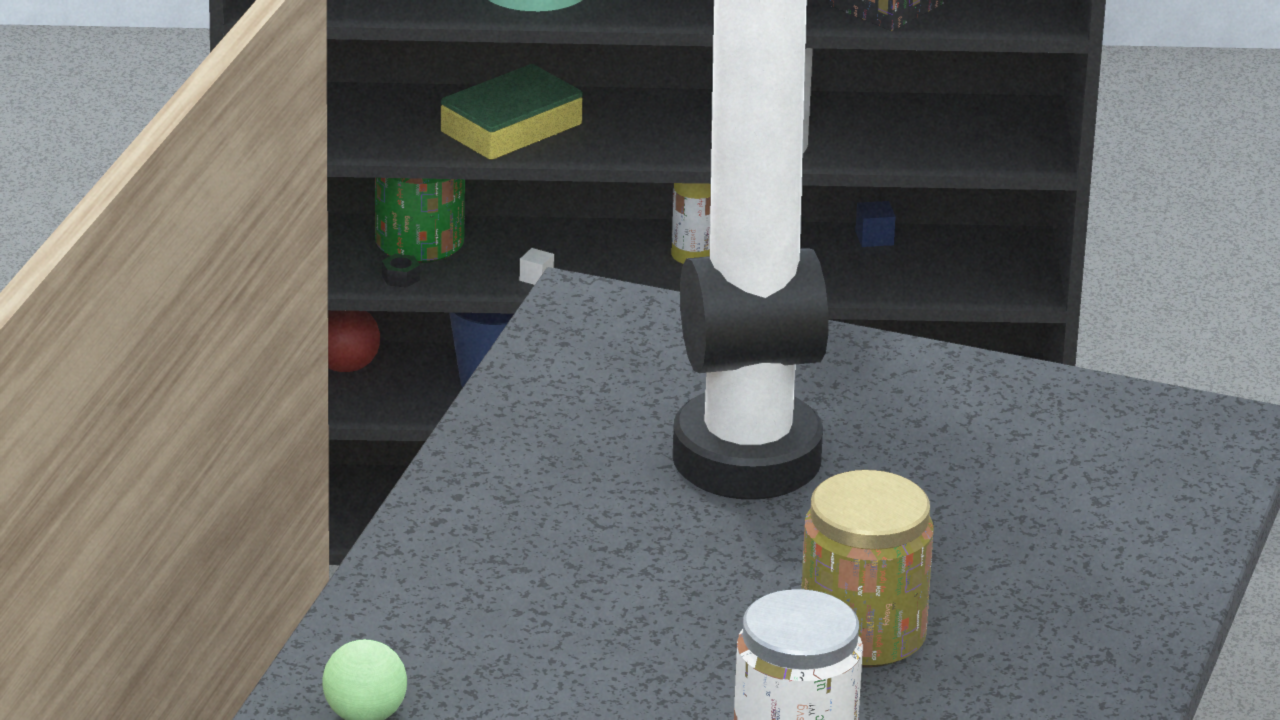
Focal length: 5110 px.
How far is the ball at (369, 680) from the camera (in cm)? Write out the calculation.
Actual size ≈ 5.5 cm
Endpoints: (323, 680), (406, 680)
Size in the image = 406 - 323 = 83 px
Depth = focal length · actual size / size in the image = 5110 · 5.5 / 83 = 338.6 cm
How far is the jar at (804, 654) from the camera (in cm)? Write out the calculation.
Actual size ≈ 8.1 cm
Endpoints: (737, 654), (861, 654)
Size in the image = 861 - 737 = 124 px
Depth = focal length · actual size / size in the image = 5110 · 8.1 / 124 = 333.8 cm
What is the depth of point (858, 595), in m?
3.48
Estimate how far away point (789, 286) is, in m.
3.63
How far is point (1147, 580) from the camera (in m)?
3.62
